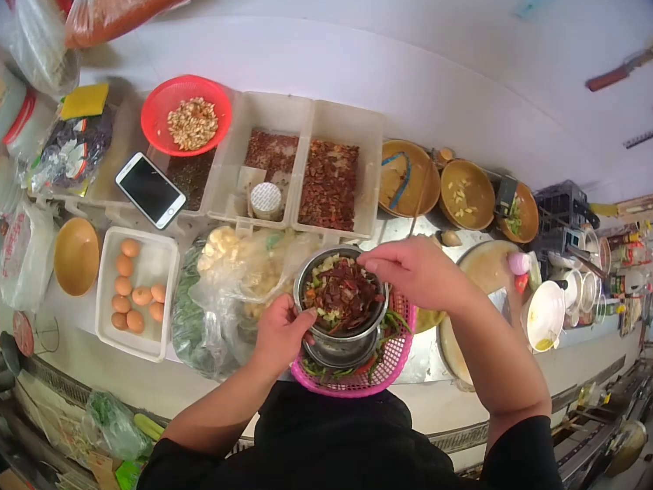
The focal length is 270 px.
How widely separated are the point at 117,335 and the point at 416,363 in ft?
2.38

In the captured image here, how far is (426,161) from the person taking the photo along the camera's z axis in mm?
604

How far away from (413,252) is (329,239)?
0.675 feet

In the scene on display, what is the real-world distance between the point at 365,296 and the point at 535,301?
63.5cm

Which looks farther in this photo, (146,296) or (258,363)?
(146,296)

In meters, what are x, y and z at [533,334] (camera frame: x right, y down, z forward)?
(0.690, 0.300, 0.660)

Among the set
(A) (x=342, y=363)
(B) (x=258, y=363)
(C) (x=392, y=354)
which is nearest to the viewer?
(B) (x=258, y=363)

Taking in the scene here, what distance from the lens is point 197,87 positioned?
1.405ft

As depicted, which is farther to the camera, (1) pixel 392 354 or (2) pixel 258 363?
(1) pixel 392 354

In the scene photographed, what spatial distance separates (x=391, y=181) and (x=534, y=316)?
635mm

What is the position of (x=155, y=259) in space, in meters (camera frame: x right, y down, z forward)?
(-0.405, 0.034, 0.544)

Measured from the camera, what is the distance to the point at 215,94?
17.68 inches

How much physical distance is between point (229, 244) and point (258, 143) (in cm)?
28.0

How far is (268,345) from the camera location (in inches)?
13.52

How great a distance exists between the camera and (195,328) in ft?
1.37

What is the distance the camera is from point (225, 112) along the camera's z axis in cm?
45.3

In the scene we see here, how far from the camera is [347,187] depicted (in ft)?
2.07

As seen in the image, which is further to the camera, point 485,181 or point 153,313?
point 485,181

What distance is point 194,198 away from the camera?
0.51 m

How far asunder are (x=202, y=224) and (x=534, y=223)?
953mm

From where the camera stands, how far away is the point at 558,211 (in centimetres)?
57.6

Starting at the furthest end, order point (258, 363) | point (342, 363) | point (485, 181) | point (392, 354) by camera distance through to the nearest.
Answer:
1. point (485, 181)
2. point (392, 354)
3. point (342, 363)
4. point (258, 363)

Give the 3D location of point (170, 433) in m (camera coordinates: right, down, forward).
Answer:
(-0.236, 0.285, 0.279)
